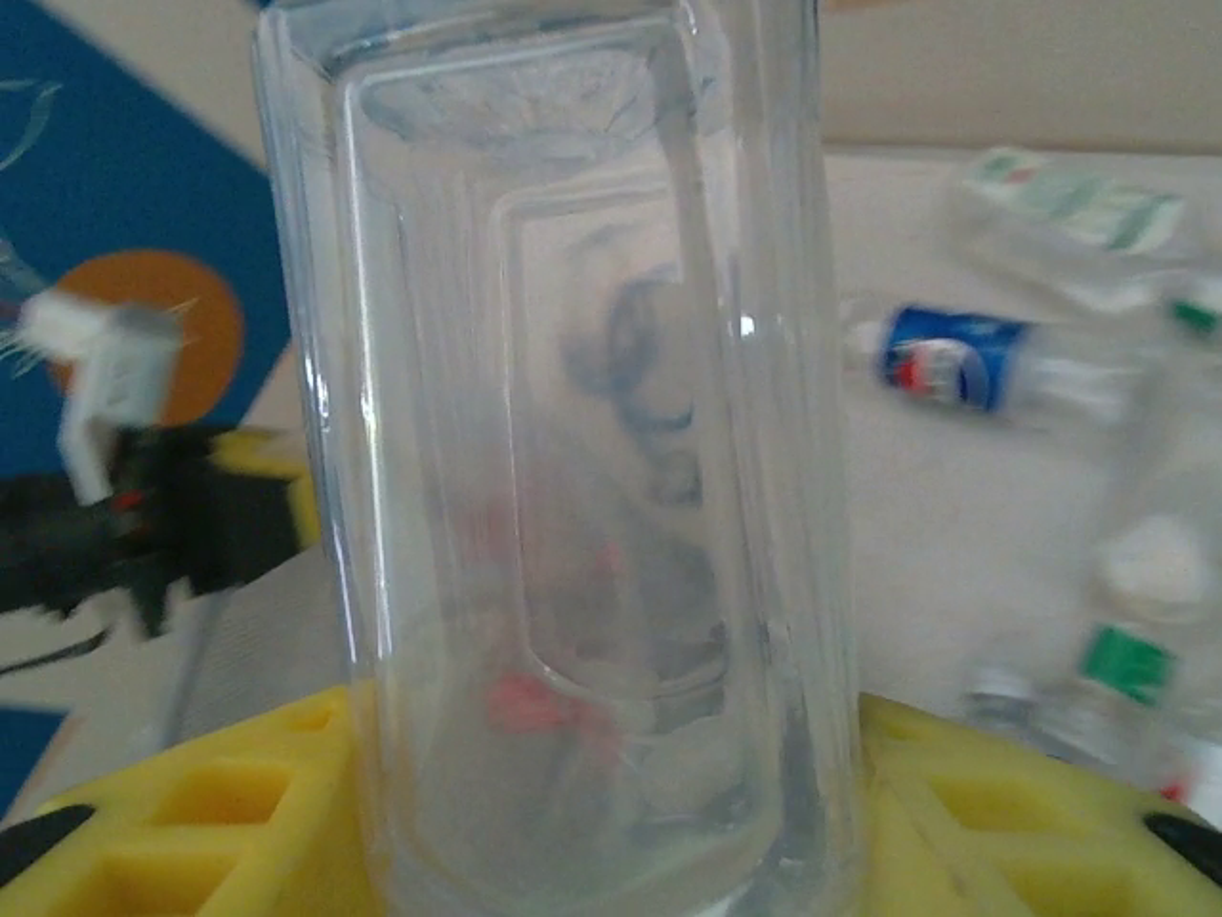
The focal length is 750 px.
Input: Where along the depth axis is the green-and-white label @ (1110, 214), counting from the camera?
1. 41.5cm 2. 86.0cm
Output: 1
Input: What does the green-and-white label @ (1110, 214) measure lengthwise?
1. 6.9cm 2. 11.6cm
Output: 2
